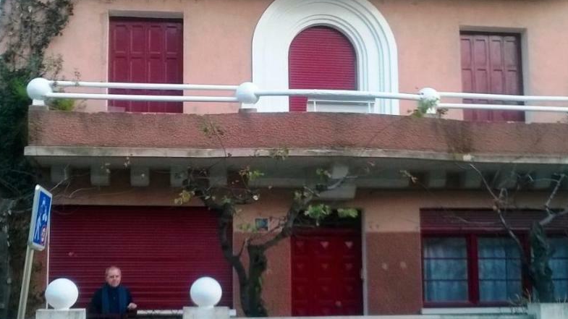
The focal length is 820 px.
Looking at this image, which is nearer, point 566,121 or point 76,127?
point 76,127

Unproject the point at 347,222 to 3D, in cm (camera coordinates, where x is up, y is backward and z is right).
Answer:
(-103, -1350, 104)

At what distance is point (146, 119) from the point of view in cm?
1167

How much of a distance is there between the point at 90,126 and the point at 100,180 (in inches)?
45.1

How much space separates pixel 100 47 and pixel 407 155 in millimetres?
5174

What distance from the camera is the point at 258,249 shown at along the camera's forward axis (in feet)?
34.0

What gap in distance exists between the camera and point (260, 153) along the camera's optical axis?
38.0 ft

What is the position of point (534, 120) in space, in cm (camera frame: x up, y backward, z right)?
(66, -1404, 423)

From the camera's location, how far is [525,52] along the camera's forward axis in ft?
47.2

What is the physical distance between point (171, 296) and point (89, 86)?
3.44 meters

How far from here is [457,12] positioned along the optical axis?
14.1m

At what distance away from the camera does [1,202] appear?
40.8 ft

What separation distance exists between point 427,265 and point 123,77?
584 centimetres

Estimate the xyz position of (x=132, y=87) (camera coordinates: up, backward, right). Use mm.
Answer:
(1035, -11837, -2179)

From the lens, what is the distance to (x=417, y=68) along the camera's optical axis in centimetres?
1381

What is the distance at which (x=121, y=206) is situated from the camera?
42.0 ft

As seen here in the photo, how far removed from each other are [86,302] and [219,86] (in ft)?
12.7

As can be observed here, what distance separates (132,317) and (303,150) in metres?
3.43

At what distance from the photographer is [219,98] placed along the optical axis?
12.0 metres
